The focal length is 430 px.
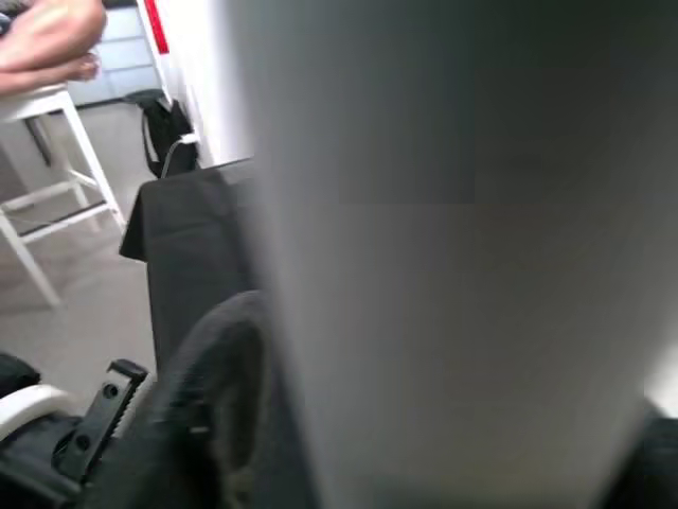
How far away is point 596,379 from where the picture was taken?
0.197 ft

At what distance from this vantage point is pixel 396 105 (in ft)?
0.127

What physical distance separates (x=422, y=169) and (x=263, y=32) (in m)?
0.024

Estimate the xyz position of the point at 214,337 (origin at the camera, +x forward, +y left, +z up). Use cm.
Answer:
(7.6, 2.2, -1.6)

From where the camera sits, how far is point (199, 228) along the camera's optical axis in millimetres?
440

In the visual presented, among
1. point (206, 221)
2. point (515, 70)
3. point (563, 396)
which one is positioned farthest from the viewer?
point (206, 221)

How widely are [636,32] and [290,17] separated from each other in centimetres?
3.0

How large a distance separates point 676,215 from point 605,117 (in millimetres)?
15

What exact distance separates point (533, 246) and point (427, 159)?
1.6 centimetres

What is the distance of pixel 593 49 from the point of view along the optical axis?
0.115ft

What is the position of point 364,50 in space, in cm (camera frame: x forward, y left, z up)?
(3.8, -0.2, 1.7)

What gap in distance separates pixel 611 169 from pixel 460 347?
29 mm

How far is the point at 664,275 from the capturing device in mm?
44

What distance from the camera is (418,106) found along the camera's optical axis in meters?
0.038

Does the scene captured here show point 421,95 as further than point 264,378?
No

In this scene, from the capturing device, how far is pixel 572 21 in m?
0.034

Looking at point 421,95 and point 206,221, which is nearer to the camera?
point 421,95

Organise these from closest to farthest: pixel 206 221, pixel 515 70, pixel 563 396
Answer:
1. pixel 515 70
2. pixel 563 396
3. pixel 206 221

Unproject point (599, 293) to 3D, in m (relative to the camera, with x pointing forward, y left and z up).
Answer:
(0.051, -0.031, -0.006)

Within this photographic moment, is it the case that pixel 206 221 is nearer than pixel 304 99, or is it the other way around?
pixel 304 99

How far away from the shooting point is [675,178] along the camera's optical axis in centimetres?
4.0

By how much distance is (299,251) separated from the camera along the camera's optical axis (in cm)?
5.2
